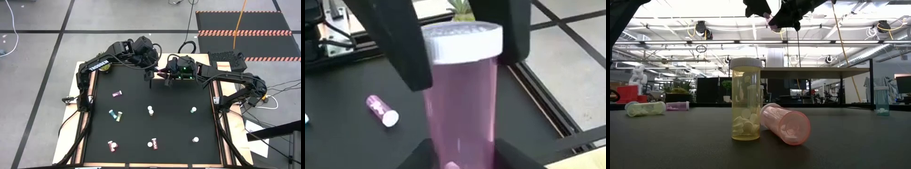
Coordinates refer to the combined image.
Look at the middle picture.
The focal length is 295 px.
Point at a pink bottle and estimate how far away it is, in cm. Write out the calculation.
Pixel: (460, 116)
Endpoints: (430, 130), (494, 130)
Apparent size = 494 − 430 = 64 px
True size ≈ 2.0 cm
Distance = focal length × true size ÷ apparent size = 295 × 2.0 ÷ 64 = 9.2 cm
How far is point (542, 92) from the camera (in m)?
0.50
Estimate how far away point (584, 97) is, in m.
1.67
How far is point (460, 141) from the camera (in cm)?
8.8
